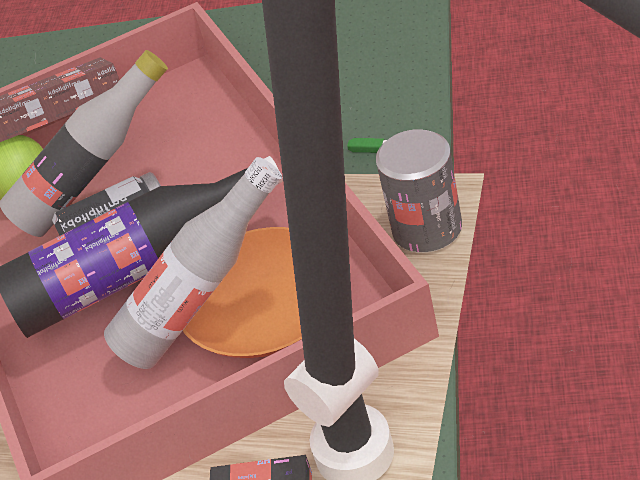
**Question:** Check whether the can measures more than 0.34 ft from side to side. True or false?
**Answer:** false

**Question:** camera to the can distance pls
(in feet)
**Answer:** ~3.8 ft

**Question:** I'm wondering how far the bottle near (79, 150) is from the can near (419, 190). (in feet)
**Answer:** ~1.2 ft

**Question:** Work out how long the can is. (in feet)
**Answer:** ~0.4 ft

